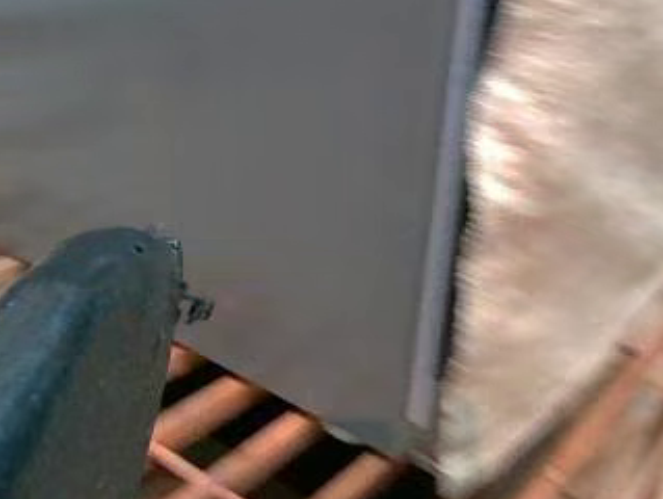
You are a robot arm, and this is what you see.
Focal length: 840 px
camera range to pixel (489, 134) (centimeters) = 33
pixel (543, 9) z distance from camera (centimeters) = 31
pixel (655, 165) depth (centimeters) = 43
deeper object, pixel (102, 402) vs pixel (531, 154) = pixel (531, 154)
pixel (420, 396) depth from viewpoint (centimeters) = 41
estimated depth of pixel (472, 335) (centimeters) = 37
measured distance pixel (489, 134) to pixel (531, 154) (centimeters) = 2
